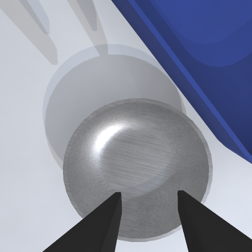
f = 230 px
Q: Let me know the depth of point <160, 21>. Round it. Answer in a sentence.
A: I'd estimate 7 inches.
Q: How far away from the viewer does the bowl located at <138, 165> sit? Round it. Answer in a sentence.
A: It's about 8 inches away.
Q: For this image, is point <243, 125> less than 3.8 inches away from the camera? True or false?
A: false
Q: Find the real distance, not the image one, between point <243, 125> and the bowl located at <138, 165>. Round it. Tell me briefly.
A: Best guess: 4 inches.
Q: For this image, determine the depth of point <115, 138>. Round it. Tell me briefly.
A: 8 inches.
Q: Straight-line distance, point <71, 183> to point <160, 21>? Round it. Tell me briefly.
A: approx 6 inches
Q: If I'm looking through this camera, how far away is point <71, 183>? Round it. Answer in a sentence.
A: It's about 7 inches away.
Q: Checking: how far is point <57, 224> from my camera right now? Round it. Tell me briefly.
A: Estimated at 9 inches.
